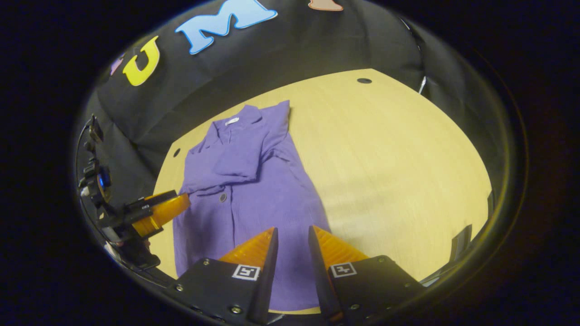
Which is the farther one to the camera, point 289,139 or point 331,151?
point 289,139

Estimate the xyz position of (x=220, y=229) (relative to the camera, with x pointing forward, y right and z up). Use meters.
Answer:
(0.231, -0.135, -0.136)

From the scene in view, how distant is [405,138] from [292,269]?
336mm

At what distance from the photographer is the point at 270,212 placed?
229 mm

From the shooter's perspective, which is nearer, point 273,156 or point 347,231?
point 347,231

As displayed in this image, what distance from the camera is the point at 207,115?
1.948 feet

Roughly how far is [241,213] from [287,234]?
0.100 meters

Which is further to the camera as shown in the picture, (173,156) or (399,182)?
(173,156)

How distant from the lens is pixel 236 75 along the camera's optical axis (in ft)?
1.467

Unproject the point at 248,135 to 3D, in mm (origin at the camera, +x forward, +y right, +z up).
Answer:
(373, -114, 96)

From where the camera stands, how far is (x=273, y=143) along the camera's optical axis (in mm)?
309

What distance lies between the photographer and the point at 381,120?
27.2 cm

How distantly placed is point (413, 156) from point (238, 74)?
64.5 cm

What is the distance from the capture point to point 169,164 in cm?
52.4

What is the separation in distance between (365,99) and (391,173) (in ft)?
0.872

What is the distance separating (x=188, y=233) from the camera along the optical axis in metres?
0.240

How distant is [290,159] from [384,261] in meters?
0.234

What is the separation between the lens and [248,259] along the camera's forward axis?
0.082m

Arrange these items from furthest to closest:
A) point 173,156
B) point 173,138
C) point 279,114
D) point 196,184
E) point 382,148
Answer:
point 173,138 > point 173,156 > point 279,114 > point 196,184 > point 382,148

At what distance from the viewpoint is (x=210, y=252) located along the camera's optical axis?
7.95 inches

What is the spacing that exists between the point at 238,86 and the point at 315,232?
0.641 meters

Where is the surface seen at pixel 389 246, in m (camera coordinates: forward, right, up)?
(0.140, 0.141, -0.129)

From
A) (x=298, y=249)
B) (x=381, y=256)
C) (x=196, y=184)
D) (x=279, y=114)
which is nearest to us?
(x=381, y=256)
